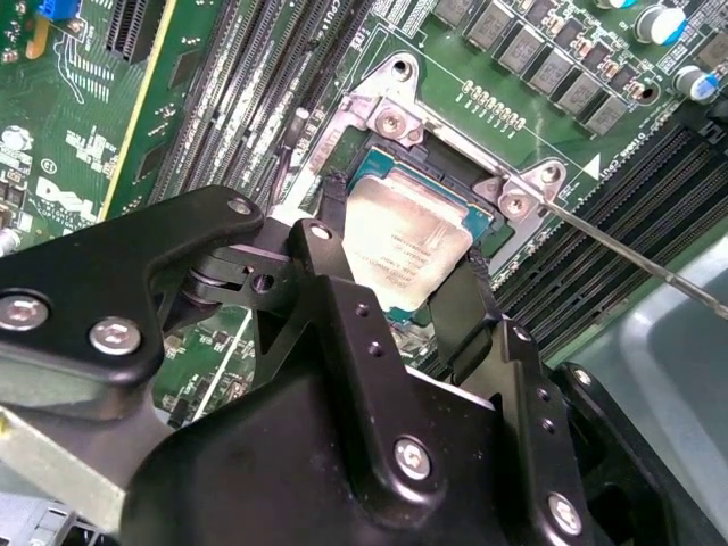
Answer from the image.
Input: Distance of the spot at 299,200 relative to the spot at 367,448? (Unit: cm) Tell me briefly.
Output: roughly 10.2 centimetres
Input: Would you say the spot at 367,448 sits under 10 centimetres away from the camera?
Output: Yes.
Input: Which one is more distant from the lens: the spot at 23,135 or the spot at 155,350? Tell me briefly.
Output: Farther: the spot at 23,135
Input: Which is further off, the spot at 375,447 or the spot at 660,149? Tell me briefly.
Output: Looks like the spot at 660,149.
